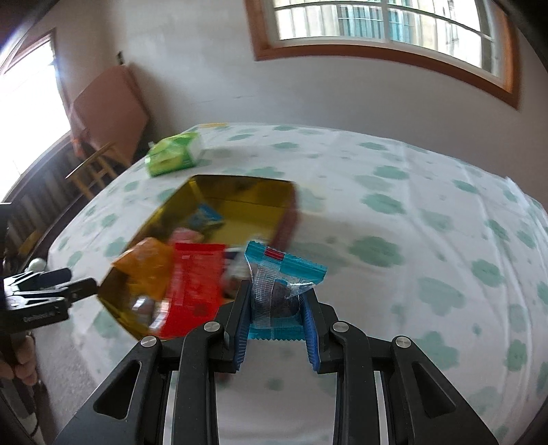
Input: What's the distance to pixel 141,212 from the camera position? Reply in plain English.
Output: In camera coordinates, pixel 141,212 has a depth of 36 cm.
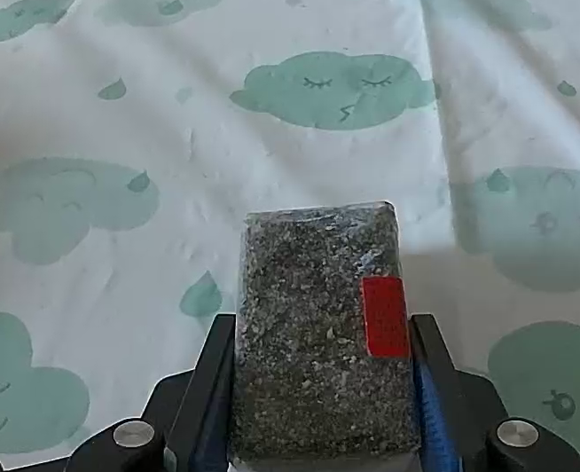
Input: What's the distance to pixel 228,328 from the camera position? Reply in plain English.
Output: In camera coordinates, pixel 228,328 has a depth of 11 cm.
